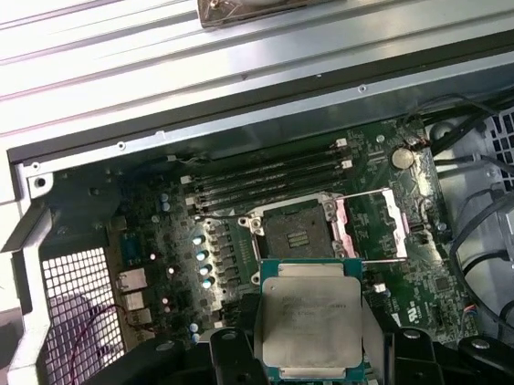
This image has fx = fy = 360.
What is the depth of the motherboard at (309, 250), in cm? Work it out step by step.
Physical size ≈ 30.4 cm
Endpoints: (118, 283), (449, 226)
Size in pixels = sqrt((449 - 118)^2 + (283 - 226)^2) = 336 px
Depth = focal length * physical size / size in pixels = 360 * 30.4 / 336 = 32.6 cm
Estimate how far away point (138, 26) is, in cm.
38.3
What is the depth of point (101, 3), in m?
0.382
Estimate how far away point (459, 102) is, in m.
0.352
